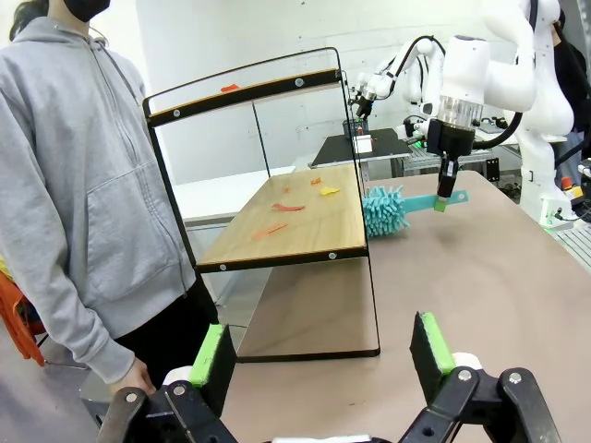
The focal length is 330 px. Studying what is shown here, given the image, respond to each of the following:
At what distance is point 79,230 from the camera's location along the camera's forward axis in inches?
17.32

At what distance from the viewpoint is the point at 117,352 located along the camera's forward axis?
0.443 meters

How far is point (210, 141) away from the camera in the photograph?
95.60 inches

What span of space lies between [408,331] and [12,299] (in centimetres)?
184.5

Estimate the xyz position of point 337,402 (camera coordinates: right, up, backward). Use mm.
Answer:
(47, -201, -345)

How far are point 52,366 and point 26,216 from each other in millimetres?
1912

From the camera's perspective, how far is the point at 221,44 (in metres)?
2.859

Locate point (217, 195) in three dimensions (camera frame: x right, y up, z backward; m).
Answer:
(-0.334, 0.133, -1.391)

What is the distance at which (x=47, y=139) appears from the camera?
14.88 inches

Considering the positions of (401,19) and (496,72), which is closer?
(496,72)

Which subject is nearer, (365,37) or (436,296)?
(436,296)

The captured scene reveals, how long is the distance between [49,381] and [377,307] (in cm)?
200.6

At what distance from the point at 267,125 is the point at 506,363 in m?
3.456

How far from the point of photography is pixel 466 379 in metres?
0.086

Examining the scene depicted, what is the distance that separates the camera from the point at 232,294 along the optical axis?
81.36 inches

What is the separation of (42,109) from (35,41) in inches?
5.52

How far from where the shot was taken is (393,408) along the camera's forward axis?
320mm

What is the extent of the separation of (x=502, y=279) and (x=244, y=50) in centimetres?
349.0

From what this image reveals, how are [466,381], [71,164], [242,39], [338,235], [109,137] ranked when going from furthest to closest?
[242,39] > [109,137] > [71,164] > [338,235] > [466,381]

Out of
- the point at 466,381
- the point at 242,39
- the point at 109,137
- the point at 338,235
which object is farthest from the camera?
the point at 242,39

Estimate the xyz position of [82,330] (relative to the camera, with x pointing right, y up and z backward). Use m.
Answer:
(-0.306, -0.149, -0.396)

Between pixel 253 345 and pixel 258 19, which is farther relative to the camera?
pixel 258 19

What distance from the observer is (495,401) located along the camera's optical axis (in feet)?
0.261
